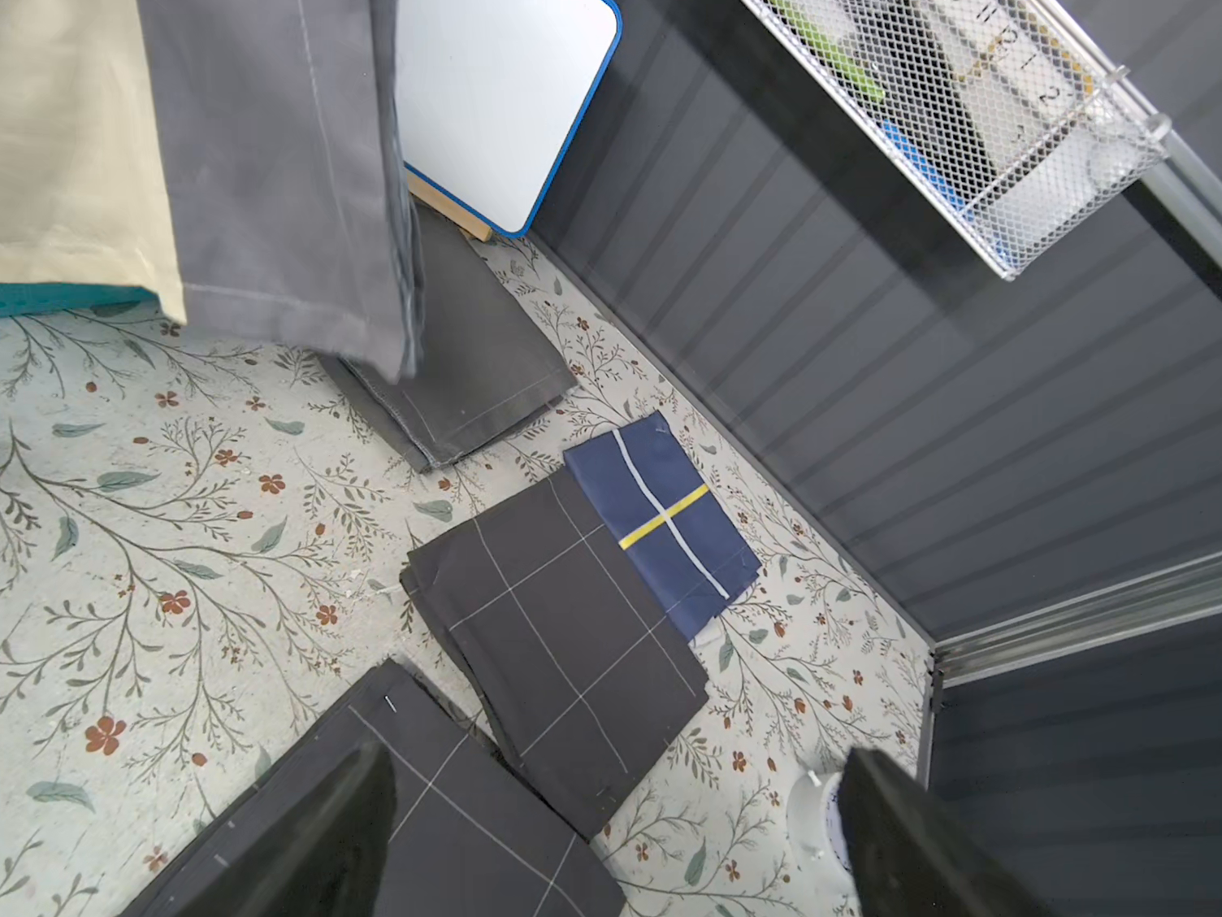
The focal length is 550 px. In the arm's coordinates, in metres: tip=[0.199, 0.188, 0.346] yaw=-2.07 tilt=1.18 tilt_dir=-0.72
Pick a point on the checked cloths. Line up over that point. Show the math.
Checked cloths: at (569, 631)
Going straight down, the gripper lands at: (358, 876)
Gap right in the picture ≈ 0.116 m
Gap up in the picture ≈ 0.160 m
Picture right, in the arm's axes = (cos(yaw), sin(yaw)) = (cos(-2.07), sin(-2.07)) = (-0.479, -0.878)
Picture up, in the arm's axes = (-sin(yaw), cos(yaw)) = (0.878, -0.479)
Move = gap right × picture right + gap up × picture up = 0.116 × (-0.479, -0.878) + 0.160 × (0.878, -0.479) = (0.085, -0.178) m
Target = tip + move = (0.199, 0.188) + (0.085, -0.178) = (0.284, 0.010) m
Length of the move = √(0.085² + (-0.178)²) = 0.197 m
Lined up to begin with (within 0.02 m)? 0.197 ≥ 0.02, so no
